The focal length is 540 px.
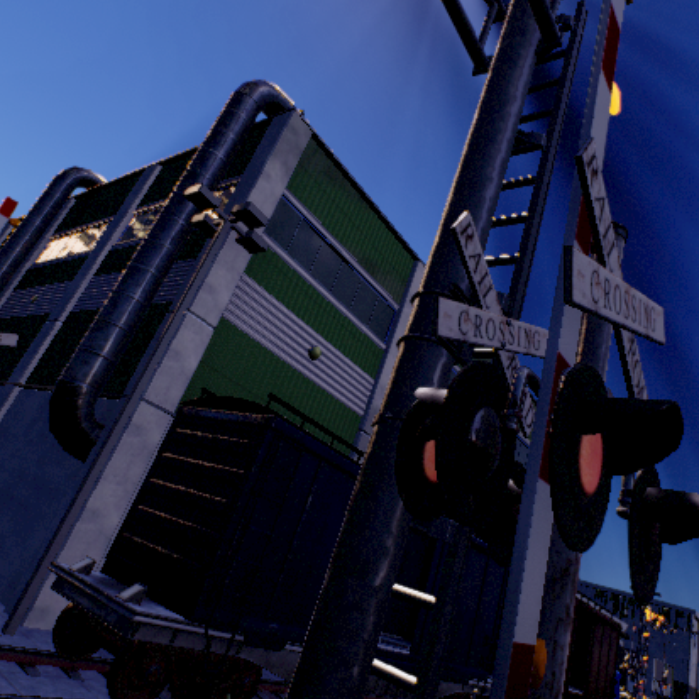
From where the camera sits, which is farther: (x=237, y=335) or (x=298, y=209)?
(x=298, y=209)

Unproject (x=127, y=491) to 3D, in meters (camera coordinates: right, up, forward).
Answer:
(-5.09, -3.24, 13.01)

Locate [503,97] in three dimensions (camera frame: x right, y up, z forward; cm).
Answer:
(147, 240, 494)

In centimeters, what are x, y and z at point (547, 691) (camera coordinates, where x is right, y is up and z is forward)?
(86, -147, 238)

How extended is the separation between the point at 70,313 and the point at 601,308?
20243 mm

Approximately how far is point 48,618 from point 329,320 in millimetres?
10778

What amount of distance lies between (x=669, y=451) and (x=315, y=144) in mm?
17373

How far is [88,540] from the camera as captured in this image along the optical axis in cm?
1239

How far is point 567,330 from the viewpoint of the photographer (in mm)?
2692

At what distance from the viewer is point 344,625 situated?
330 centimetres

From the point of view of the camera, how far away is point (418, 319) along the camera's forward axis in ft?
13.5

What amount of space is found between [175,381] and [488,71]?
10.7 meters

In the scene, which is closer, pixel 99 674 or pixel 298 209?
pixel 99 674

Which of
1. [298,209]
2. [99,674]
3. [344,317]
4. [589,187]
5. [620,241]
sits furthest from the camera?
[344,317]

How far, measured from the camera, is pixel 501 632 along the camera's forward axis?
7.29 feet

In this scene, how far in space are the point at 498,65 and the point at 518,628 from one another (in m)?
5.01

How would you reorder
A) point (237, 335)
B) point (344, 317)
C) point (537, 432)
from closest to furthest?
point (537, 432) < point (237, 335) < point (344, 317)

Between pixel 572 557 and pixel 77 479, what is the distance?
1290 centimetres

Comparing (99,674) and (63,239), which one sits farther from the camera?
(63,239)

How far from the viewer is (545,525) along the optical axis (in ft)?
8.03

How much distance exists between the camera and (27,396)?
705 inches

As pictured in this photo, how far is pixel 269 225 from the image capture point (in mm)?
16543

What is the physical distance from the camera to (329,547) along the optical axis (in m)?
10.9
